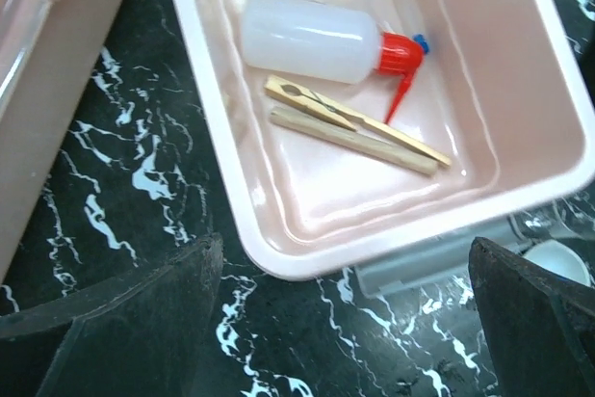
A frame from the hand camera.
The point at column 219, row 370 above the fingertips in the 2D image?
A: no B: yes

A

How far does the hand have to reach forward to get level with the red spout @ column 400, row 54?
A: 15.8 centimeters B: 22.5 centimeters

B

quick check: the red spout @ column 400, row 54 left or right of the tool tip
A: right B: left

A

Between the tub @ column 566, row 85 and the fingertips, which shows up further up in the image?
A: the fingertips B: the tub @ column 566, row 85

B

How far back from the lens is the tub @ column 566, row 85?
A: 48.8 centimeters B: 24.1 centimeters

B

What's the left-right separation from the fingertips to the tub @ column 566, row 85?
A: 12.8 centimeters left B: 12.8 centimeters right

B

